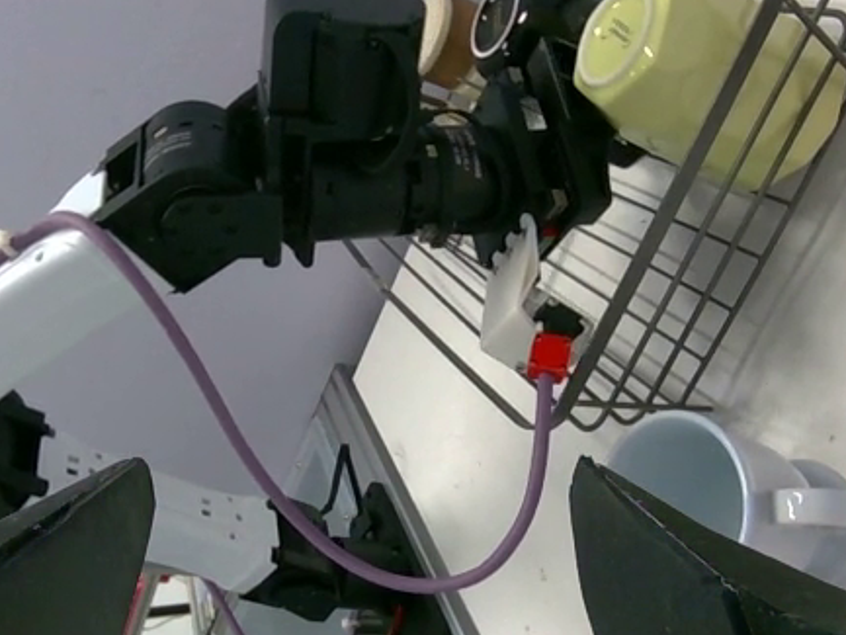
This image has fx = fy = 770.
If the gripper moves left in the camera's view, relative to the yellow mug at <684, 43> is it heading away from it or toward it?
away from it
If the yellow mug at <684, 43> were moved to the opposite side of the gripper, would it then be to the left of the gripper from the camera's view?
yes
